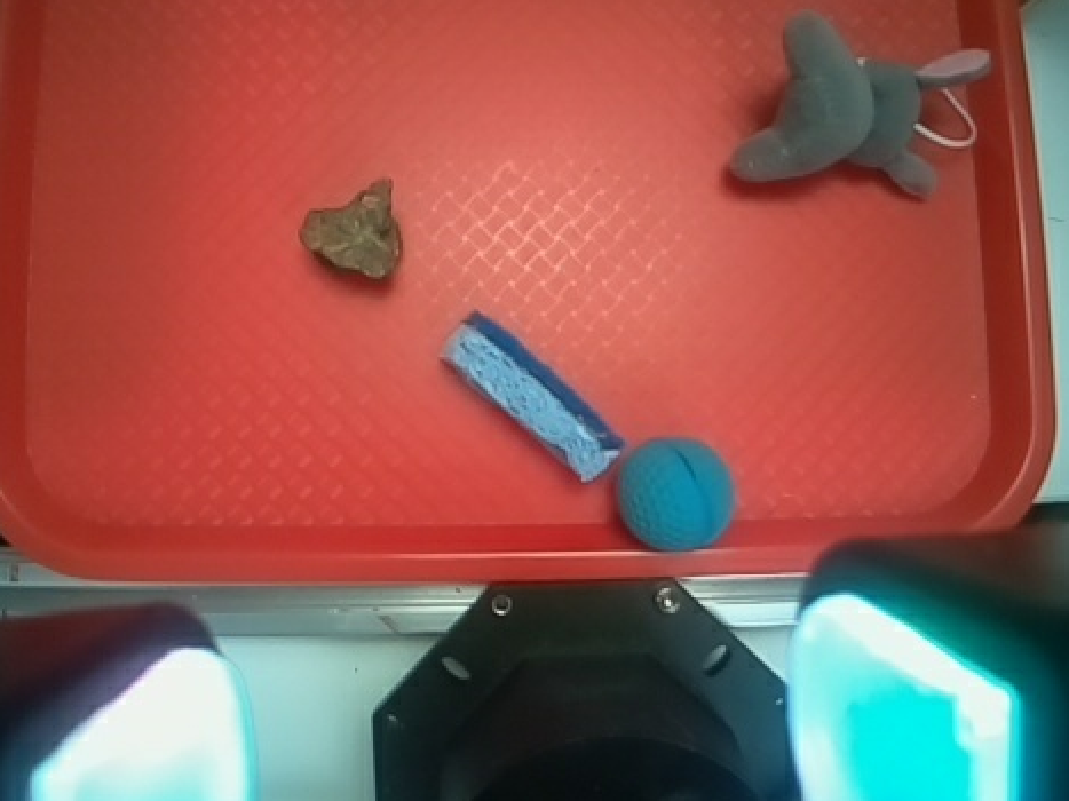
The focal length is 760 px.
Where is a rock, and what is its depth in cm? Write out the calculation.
Position in the image: (351, 234)
Edges: (342, 204), (378, 283)
Apparent size = √((378 - 342)² + (283 - 204)²) = 87 px
Real size ≈ 2.9 cm
Depth = focal length · real size / apparent size = 760 · 2.9 / 87 = 25.3 cm
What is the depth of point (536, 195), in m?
0.28
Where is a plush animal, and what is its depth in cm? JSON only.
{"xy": [838, 110], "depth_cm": 24.5}
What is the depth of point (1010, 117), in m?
0.28
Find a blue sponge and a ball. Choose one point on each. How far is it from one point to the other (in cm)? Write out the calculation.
Blue sponge: at (527, 394), depth ≈ 25.5 cm
Ball: at (674, 493), depth ≈ 25.3 cm
Offset across the image ≈ 5.9 cm
Depth offset = 25.5 - 25.3 = 0.2 cm
Total distance = √(offset across the image² + depth offset²) = √(5.9² + 0.2²) = 5.9 cm
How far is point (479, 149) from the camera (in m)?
0.28
